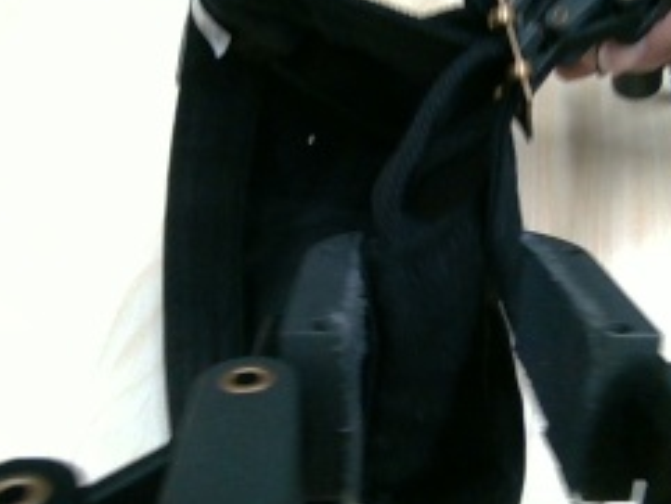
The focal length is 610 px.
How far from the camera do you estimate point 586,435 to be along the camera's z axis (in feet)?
0.257

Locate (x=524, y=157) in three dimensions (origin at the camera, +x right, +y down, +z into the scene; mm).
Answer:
(105, -52, 325)

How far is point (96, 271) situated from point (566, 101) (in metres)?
0.275

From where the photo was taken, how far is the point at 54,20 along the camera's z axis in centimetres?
40.9

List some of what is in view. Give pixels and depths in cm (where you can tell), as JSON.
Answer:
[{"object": "brass buckle", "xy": [519, 62]}, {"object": "black strap", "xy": [432, 174], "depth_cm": 13.6}]

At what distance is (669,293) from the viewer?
27.8 centimetres

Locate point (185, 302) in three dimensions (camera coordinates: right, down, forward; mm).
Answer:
(-56, 19, 236)

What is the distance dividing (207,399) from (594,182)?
0.966ft

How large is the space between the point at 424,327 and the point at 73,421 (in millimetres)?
192

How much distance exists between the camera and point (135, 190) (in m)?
0.332

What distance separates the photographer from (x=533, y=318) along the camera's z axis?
0.097 meters

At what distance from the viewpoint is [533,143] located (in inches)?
13.03

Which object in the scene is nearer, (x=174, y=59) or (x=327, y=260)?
(x=327, y=260)

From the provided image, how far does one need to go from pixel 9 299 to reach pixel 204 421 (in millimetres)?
272

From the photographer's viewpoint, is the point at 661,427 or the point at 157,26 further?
the point at 157,26

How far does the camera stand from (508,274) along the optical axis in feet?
0.394

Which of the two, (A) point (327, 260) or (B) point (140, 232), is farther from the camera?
(B) point (140, 232)

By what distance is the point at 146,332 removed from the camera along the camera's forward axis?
284 mm
